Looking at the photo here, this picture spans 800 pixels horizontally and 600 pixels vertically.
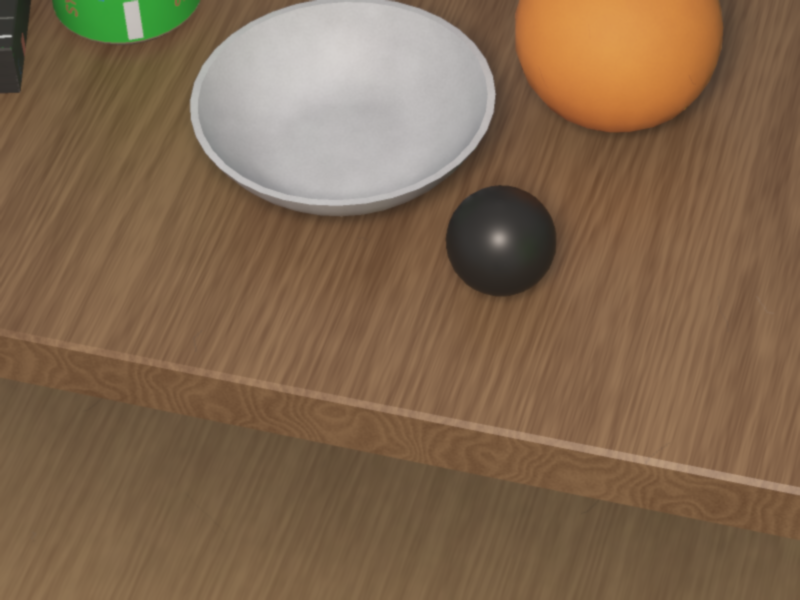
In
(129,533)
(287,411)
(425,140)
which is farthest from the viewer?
(129,533)

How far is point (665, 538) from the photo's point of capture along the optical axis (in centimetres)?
173.7

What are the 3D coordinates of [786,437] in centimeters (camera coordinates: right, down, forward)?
(14.2, 5.1, 94.6)

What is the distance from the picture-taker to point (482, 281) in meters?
0.978

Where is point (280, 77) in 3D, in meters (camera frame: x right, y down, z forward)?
(-0.050, -0.093, 1.072)

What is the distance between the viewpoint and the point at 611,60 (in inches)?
39.59

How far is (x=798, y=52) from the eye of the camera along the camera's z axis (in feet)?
3.571

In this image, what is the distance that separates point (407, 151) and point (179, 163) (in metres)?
0.094

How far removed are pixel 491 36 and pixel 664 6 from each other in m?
0.117

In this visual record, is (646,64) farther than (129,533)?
No

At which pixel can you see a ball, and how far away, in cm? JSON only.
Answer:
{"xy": [501, 240], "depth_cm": 96.9}

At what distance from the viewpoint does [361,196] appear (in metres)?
1.035

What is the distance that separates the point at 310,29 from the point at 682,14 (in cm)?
16.2

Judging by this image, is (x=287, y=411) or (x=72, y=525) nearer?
(x=287, y=411)

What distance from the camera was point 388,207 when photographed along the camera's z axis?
1.006 m

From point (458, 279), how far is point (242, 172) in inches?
3.89

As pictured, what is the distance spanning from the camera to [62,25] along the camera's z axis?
111.9 cm

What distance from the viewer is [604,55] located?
100.6 cm
